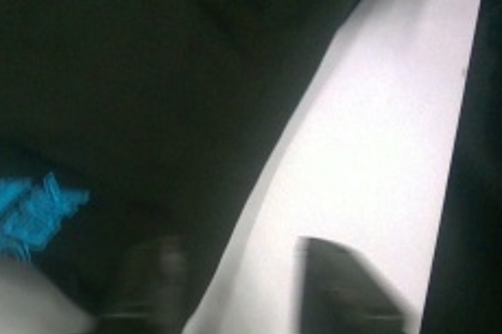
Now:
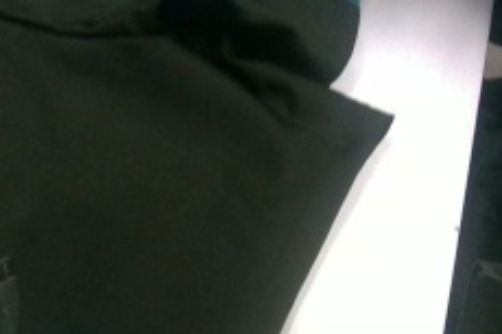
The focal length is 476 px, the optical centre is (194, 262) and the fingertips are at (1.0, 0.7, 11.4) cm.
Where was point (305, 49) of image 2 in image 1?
out of view
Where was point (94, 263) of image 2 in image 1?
[50, 85]
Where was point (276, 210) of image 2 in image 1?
[259, 42]
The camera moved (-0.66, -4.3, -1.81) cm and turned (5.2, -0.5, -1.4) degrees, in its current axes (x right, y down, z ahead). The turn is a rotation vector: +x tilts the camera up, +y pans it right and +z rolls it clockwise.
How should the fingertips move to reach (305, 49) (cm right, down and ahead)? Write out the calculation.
Same point in image 1: out of view, so can't triangulate
Depth by eye ≈ 22.8 cm
Right of the camera = (x − centre x) × depth / focal length = (305 − 194) × 22.8 / 476 = 5.3 cm
Down from the camera = (y − centre y) × depth / focal length = (49 − 262) × 22.8 / 476 = -10.2 cm
Offset = (right, down, depth) − fingertips = (5.3, -10.2, 22.8) − (1.0, 0.7, 11.4) = (4.3, -10.9, 11.4) cm
Between the fingers? no
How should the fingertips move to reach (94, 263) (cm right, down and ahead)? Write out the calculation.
Same point in image 1: (50, 85)
Lens distortion: small
Without the rotation = (50, 85) rotated by (-5.2, 0.5, 1.4) degrees = (62, 130)
Parallax in y = 130 − 263 = -133 px
Pixels from centre = 130 − 262 = -132 px
Depth = (focal length × move down − pixels from centre × move ahead) / parallax = (476 × (-4.3) − (-132) × (-1.81)) / (-133) = (-2046.8 − 238.92) / (-133) = -2285.72 / (-133) = 17.2 cm
Right of the camera = (x − centre x) × depth / focal length = (94 − 194) × 17.2 / 476 = -3.6 cm
Down from the camera = (y − centre y) × depth / focal length = (263 − 262) × 17.2 / 476 = 0.0 cm
Offset = (right, down, depth) − fingertips = (-3.6, 0.0, 17.2) − (1.0, 0.7, 11.4) = (-4.6, -0.7, 5.8) cm
Between the fingers? no
